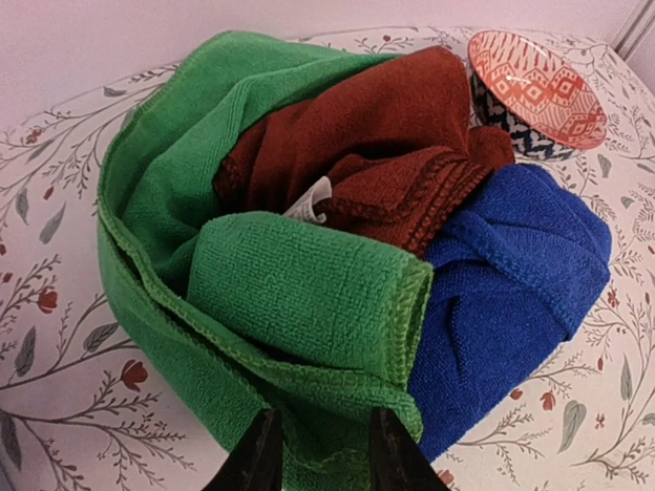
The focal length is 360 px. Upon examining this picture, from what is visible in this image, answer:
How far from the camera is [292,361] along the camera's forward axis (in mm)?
93

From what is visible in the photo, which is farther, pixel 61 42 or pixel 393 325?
pixel 61 42

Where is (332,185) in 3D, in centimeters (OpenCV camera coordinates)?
(0.2, -2.1, 12.6)

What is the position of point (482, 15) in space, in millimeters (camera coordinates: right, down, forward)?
(168, -248, 307)

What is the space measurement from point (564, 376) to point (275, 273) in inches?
7.41

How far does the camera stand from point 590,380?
0.567ft

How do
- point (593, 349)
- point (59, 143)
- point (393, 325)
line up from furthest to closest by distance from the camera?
point (59, 143) → point (593, 349) → point (393, 325)

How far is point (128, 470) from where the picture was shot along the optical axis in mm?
135

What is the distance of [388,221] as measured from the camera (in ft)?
0.37

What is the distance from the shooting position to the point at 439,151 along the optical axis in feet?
0.42

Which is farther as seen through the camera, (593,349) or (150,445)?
(593,349)

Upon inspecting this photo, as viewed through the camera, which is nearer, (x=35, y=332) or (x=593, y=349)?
(x=35, y=332)

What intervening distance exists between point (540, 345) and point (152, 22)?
0.31m

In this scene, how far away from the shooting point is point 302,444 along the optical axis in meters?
0.09

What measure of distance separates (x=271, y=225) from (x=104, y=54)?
23.8 cm

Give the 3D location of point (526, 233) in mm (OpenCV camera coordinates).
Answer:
(73, -4, 118)

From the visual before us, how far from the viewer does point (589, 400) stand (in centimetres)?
16.7

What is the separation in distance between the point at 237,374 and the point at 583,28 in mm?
580

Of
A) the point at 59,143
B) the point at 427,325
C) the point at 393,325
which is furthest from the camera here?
the point at 59,143

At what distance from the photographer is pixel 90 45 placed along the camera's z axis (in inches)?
7.86

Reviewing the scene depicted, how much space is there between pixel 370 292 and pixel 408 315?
0.43 inches

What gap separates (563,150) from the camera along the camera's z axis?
0.18 meters

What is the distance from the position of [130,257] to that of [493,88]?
275 millimetres
